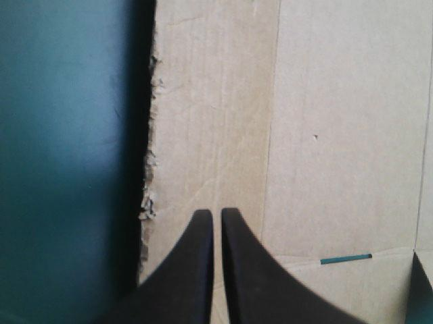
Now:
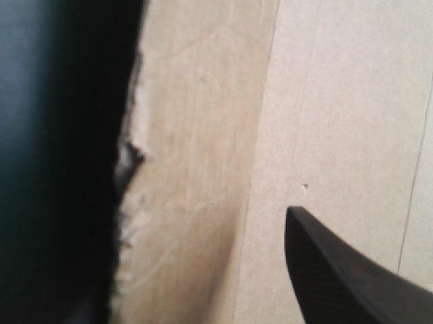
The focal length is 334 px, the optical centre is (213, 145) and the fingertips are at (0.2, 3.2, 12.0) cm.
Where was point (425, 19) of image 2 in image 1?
[414, 12]
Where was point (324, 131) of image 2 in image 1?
[328, 96]
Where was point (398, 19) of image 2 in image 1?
[386, 13]
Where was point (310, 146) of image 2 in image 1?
[316, 106]
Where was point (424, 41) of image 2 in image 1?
[415, 30]
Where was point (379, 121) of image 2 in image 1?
[380, 93]
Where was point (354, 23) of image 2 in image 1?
[344, 17]
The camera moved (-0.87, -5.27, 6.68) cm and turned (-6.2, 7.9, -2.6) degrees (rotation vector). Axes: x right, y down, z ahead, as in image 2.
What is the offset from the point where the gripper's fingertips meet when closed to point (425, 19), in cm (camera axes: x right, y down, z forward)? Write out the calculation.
Match in image 1: (414, 12)
Lens distortion: small
With the camera's turn undone = (414, 12) rotated by (6.2, -7.9, 2.6) degrees = (370, -12)
Parallax in x = 370 − 425 = -55 px
Pixels from centre = 370 − 213 = 157 px
Depth = (focal length × move right − pixels from centre × move ahead) / parallax = (334 × (-0.87) − 157 × 6.68) / (-55) = (-290.58 − 1048.76) / (-55) = -1339.34 / (-55) = 24.4 cm
Right of the camera ≈ 15.3 cm
Down from the camera ≈ -9.1 cm
Offset = (right, down, depth) − fingertips = (15.3, -9.1, 24.4) − (0.2, 3.2, 12.0) = (15.1, -12.3, 12.4) cm
Is that point where the fingertips would close? no
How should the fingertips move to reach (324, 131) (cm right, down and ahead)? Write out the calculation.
Match in image 1: (328, 96)
Lens distortion: small
With the camera's turn undone = (328, 96) rotated by (6.2, -7.9, 2.6) degrees = (283, 65)
Parallax in y = 65 − 131 = -66 px
Pixels from centre = 65 − 145 = -80 px
Depth = (focal length × move down − pixels from centre × move ahead) / parallax = (334 × (-5.27) − (-80) × 6.68) / (-66) = (-1760.18 − (-534.4)) / (-66) = -1225.78 / (-66) = 18.6 cm
Right of the camera = (x − centre x) × depth / focal length = (324 − 213) × 18.6 / 334 = 6.2 cm
Down from the camera = (y − centre y) × depth / focal length = (131 − 145) × 18.6 / 334 = -0.8 cm
Offset = (right, down, depth) − fingertips = (6.2, -0.8, 18.6) − (0.2, 3.2, 12.0) = (6.0, -4.0, 6.6) cm
Is that point where the fingertips would close? no
